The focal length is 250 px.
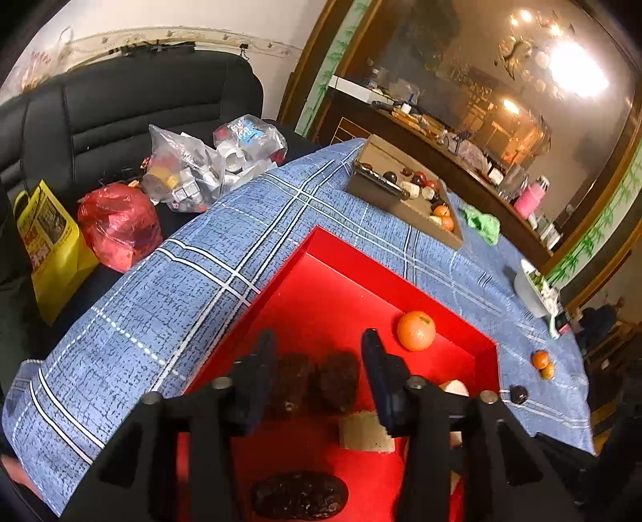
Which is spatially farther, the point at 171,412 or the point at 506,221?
the point at 506,221

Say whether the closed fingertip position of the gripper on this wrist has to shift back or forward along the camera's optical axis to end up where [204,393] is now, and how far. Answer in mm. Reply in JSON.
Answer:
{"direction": "back", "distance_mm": 60}

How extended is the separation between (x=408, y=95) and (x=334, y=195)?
912 millimetres

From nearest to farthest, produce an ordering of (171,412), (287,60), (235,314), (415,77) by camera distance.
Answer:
(171,412)
(235,314)
(415,77)
(287,60)

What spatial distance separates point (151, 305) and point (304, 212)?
186 millimetres

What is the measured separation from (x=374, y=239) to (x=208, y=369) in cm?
24.6

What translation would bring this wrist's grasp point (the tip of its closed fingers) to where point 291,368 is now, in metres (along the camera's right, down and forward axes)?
(-0.016, 0.021, 0.003)

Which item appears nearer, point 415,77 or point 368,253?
point 368,253

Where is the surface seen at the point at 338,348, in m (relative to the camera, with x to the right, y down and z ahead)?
(0.013, 0.059, 0.179)

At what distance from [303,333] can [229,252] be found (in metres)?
0.086

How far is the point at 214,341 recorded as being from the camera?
14.0 cm

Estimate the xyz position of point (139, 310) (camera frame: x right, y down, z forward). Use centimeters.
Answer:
(-11.8, 2.6, 12.7)

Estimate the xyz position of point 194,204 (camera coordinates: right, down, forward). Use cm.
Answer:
(-35.3, -18.4, 60.8)

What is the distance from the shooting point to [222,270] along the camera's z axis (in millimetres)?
174

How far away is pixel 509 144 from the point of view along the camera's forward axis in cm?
71.1

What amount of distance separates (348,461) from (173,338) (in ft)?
0.442

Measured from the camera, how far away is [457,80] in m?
0.704

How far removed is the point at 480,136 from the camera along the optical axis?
2.572ft

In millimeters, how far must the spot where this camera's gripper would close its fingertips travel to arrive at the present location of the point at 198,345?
76

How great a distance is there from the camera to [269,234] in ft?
0.736

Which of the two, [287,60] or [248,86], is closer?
[248,86]

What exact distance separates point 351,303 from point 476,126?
1.075 metres

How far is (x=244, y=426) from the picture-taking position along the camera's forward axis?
6.4 centimetres

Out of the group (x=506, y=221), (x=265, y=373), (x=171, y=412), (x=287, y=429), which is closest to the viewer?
(x=171, y=412)

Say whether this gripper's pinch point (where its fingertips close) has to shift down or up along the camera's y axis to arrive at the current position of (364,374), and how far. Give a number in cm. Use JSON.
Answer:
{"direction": "down", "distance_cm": 4.3}

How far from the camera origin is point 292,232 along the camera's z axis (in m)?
0.240

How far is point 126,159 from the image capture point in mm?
555
